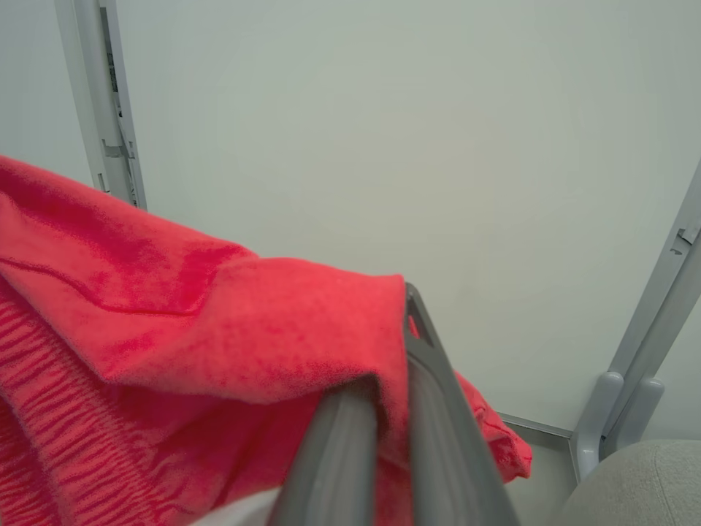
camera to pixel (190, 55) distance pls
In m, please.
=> Approx. 0.629 m
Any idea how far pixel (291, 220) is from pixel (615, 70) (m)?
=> Approx. 0.557 m
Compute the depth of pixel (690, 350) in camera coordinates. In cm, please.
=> Approx. 53.0 cm
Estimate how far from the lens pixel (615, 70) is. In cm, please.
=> Approx. 43.8 cm
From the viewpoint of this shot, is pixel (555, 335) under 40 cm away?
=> Nope
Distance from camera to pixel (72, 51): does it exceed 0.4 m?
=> Yep
